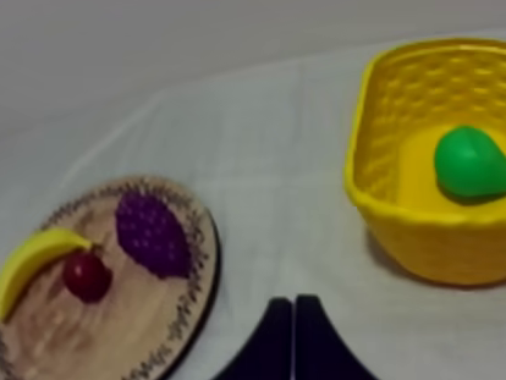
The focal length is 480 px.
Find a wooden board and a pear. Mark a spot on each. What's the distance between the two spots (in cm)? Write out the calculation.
Wooden board: pixel (72, 340), depth: about 42.2 cm
Pear: pixel (476, 163), depth: about 40.0 cm
Difference across the image: about 42.3 cm
Depth difference = 42.2 - 40.0 = 2.2 cm
Distance = sqrt(difference across the image^2 + depth difference^2) = sqrt(42.3^2 + 2.2^2) = 42.4 cm
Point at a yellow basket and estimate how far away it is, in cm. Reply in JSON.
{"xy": [463, 251], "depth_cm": 31.7}
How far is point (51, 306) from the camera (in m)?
0.459
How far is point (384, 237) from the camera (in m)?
0.342
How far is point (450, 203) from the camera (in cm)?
42.7
